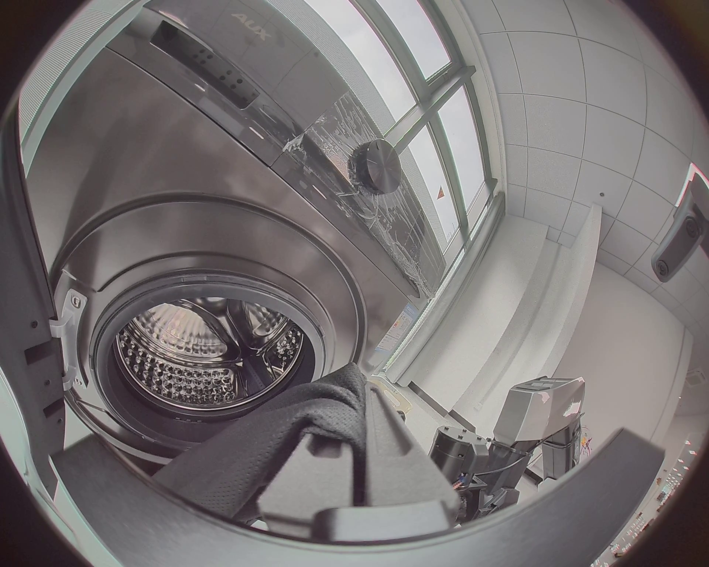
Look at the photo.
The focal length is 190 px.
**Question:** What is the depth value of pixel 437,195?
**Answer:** Roughly 149.9cm from the viewpoint.

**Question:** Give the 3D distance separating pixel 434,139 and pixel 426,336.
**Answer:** Around 190.1cm, point to point.

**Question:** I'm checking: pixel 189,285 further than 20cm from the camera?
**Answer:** No.

